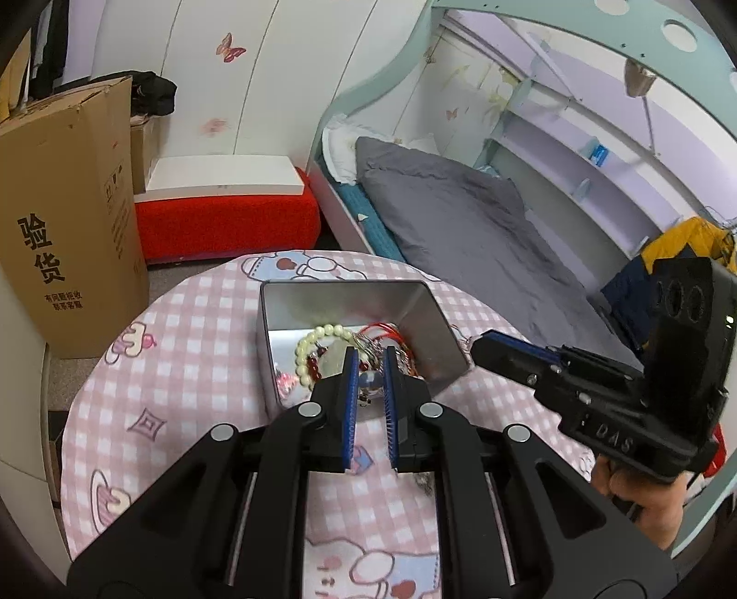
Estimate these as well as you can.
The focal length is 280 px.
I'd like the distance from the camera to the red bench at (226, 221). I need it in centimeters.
94.9
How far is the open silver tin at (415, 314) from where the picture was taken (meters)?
0.261
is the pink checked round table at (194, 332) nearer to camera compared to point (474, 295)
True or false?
true
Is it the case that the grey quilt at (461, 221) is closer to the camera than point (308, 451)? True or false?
false
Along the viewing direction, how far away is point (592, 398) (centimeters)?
8.8
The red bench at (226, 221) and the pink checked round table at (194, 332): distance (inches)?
34.7
